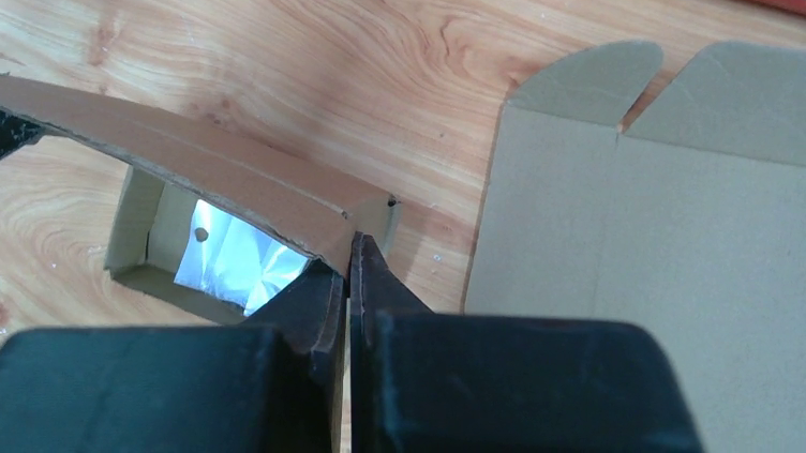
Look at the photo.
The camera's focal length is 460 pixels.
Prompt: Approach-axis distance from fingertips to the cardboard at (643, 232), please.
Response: About 2 inches

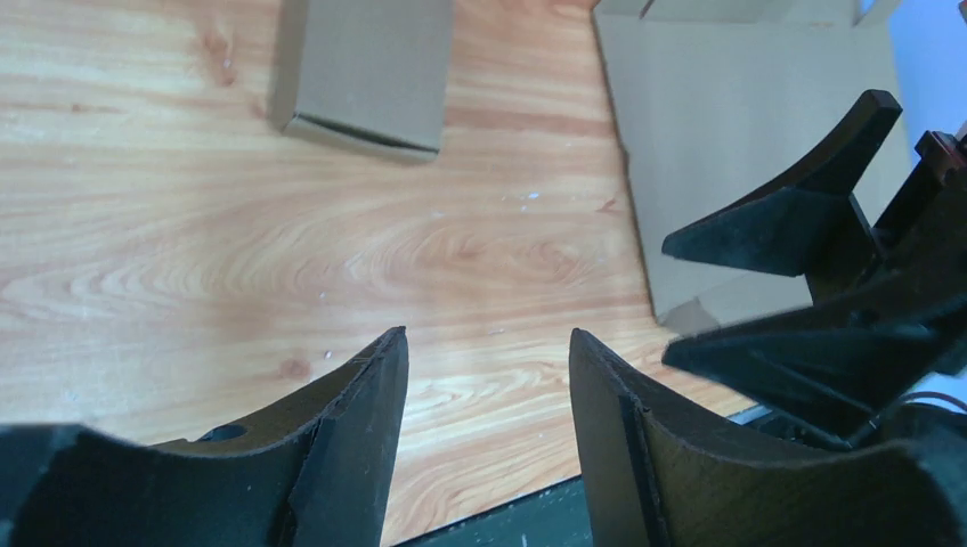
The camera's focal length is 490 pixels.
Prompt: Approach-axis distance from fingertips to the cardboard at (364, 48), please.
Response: About 7 inches

